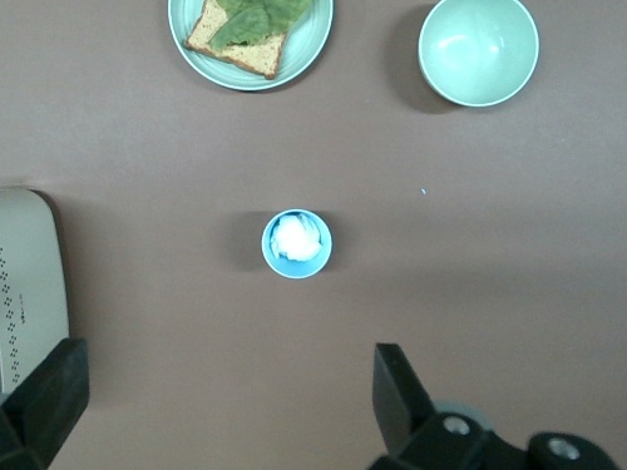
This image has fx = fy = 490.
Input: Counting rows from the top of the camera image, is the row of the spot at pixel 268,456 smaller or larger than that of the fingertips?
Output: The row number is larger for the spot at pixel 268,456.
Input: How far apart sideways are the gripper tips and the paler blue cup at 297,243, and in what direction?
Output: Close to 53 mm right.
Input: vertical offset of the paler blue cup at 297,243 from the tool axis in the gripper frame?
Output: It's 47 mm down.
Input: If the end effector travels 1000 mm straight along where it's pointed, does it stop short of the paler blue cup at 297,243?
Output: No.
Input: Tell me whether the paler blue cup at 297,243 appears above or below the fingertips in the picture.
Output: In the picture, the paler blue cup at 297,243 is above the fingertips.
